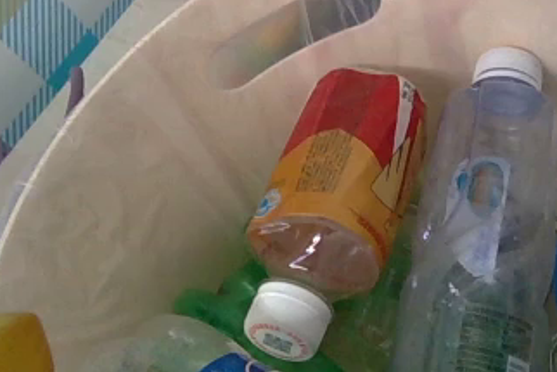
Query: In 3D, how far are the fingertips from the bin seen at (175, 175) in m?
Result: 0.236
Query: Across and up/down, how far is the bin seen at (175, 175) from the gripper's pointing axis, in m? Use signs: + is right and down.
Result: (-0.093, 0.099)
